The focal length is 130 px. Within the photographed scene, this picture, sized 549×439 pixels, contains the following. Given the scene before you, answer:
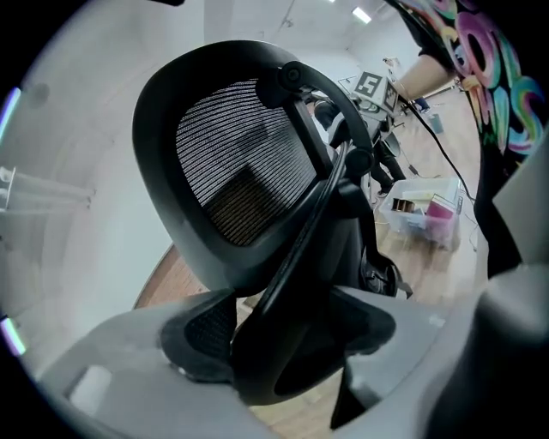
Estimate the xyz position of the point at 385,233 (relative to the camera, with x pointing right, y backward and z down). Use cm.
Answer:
(102.9, -100.2, 12.7)

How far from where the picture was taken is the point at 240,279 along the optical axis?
10.1 cm

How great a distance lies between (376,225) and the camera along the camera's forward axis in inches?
45.30

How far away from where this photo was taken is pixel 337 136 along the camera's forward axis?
0.848 feet

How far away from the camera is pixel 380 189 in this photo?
4.410 ft

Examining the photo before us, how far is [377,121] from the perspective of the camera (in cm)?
19.8

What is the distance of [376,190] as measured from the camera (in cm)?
139.8

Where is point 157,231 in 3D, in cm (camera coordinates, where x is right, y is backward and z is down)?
(-123.7, -106.5, 12.3)

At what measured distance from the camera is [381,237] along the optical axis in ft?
3.340

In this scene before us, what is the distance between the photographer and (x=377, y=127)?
197 mm

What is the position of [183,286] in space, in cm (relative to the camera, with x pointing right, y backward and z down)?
(-111.7, -125.5, 80.3)

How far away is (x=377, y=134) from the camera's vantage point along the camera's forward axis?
20.9 centimetres
